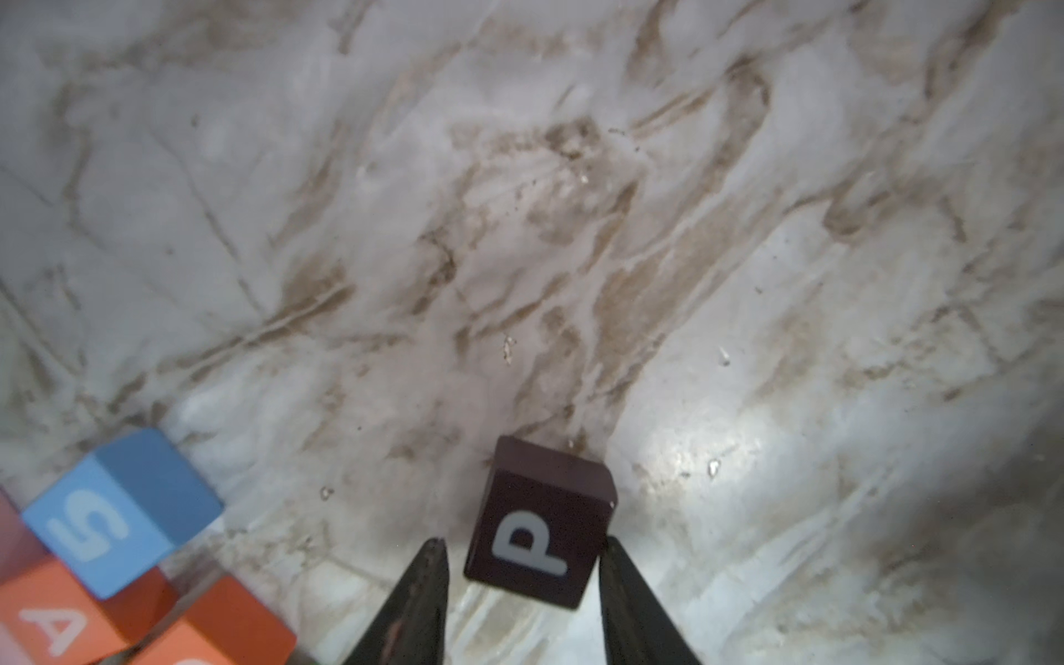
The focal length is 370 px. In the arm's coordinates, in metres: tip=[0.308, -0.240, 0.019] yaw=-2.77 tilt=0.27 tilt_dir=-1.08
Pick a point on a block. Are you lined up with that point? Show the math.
Block: at (548, 504)
Spot straight below the gripper: (526, 557)
Gap right in the picture ≈ 0.005 m
Gap up in the picture ≈ 0.019 m
Picture right, in the arm's axes = (cos(yaw), sin(yaw)) = (cos(-2.77), sin(-2.77)) = (-0.932, -0.363)
Picture up, in the arm's axes = (-sin(yaw), cos(yaw)) = (0.363, -0.932)
Move = gap right · picture right + gap up · picture up = 0.005 · (-0.932, -0.363) + 0.019 · (0.363, -0.932) = (0.002, -0.020) m
Goal = tip + move = (0.308, -0.240) + (0.002, -0.020) = (0.310, -0.260) m
Length of the move = √(0.002² + (-0.020)²) = 0.02010 m
Lined up (within 0.02 m)? 0.02010 ≥ 0.02, so no
